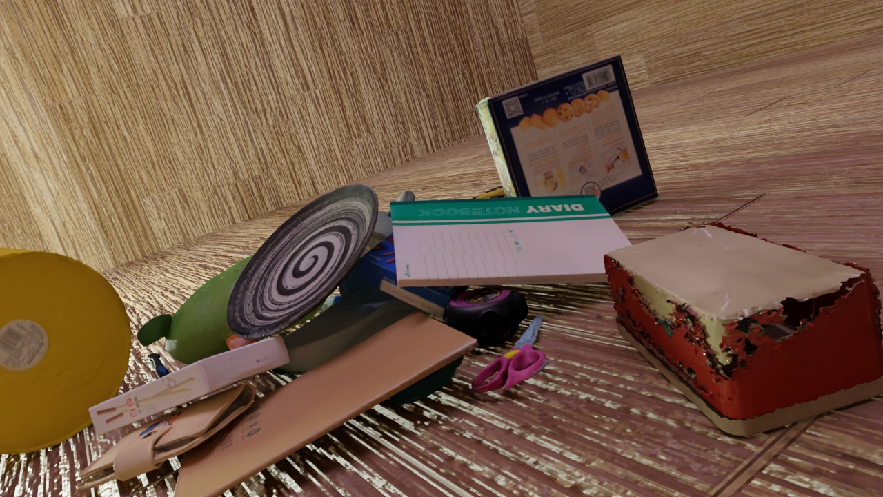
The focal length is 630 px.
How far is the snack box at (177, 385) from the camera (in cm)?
52.2
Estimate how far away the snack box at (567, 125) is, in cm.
75.8
